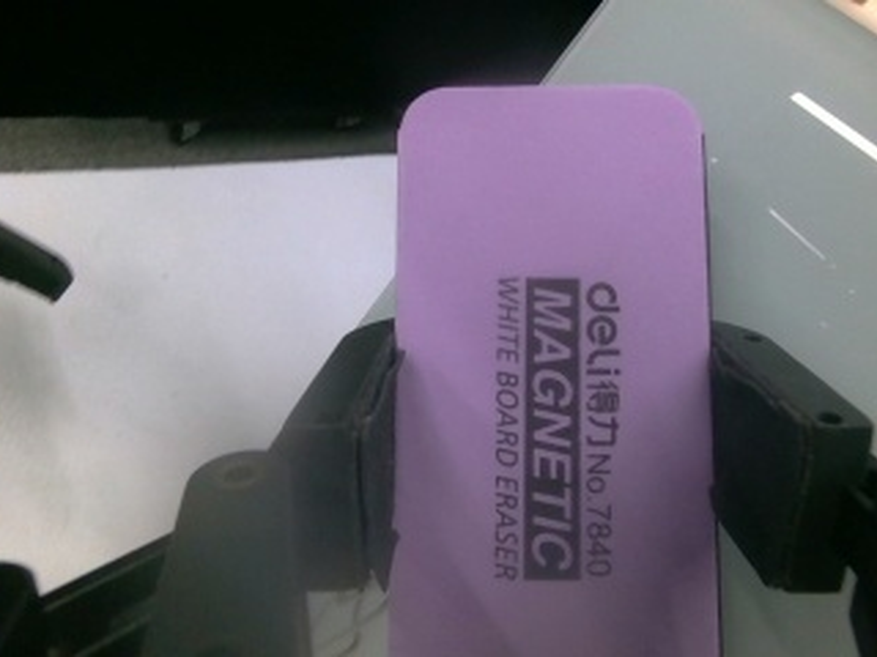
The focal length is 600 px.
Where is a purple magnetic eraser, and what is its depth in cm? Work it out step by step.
Position in the image: (557, 557)
Endpoints: (401, 372), (705, 372)
Apparent span = 705 − 401 = 304 px
True span ≈ 4.6 cm
Depth = focal length × true span ÷ apparent span = 600 × 4.6 ÷ 304 = 9.1 cm
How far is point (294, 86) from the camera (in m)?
1.449
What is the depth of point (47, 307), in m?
0.318
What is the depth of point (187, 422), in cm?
30.2
